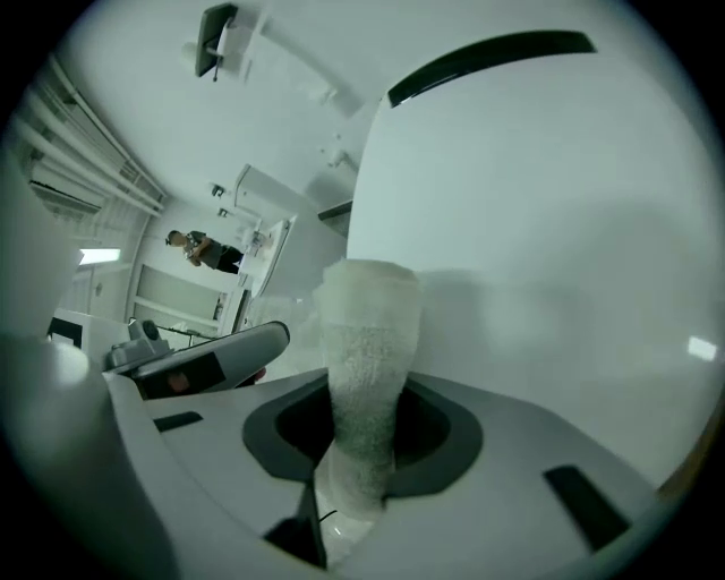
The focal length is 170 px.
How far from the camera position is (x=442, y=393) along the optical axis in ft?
0.214

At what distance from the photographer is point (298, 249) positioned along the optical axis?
2.746ft

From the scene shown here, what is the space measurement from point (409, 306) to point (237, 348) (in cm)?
10.7

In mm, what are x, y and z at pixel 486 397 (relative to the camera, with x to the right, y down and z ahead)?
(52, 46, 55)

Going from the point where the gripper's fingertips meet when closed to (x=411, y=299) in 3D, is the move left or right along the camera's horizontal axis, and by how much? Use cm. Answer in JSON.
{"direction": "right", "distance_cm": 2.8}

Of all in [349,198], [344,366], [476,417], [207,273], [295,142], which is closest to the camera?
[476,417]

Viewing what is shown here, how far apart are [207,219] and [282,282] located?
3.365 metres

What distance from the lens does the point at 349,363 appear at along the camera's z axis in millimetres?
69

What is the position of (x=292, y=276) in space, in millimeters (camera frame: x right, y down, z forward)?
(-364, -48, 852)

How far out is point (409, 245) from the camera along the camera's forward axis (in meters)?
0.153

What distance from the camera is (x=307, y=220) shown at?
0.837 m

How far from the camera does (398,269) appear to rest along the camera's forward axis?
7.7 cm

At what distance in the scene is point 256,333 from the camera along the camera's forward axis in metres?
0.106

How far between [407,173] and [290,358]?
4.691ft

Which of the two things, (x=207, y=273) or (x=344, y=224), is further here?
(x=207, y=273)

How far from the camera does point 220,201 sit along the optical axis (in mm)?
1870

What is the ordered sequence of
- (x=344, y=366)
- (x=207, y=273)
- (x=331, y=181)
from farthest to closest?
(x=207, y=273) > (x=331, y=181) > (x=344, y=366)

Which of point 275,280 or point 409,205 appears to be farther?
point 275,280

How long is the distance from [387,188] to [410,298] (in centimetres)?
15.7

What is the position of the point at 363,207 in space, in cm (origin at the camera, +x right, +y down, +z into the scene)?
(0.0, -9.7, 20.2)

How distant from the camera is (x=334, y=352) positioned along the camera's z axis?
7.2 cm

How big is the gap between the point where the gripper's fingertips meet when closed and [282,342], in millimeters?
59

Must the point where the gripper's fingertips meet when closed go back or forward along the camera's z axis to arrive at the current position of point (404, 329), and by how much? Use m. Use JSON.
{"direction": "back", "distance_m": 0.035}

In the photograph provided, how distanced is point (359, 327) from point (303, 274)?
0.884 m

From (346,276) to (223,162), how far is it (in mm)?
1666

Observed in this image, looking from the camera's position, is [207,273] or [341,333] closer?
[341,333]

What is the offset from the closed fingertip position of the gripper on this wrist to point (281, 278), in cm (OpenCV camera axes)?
(-40.1, -9.4, 70.4)
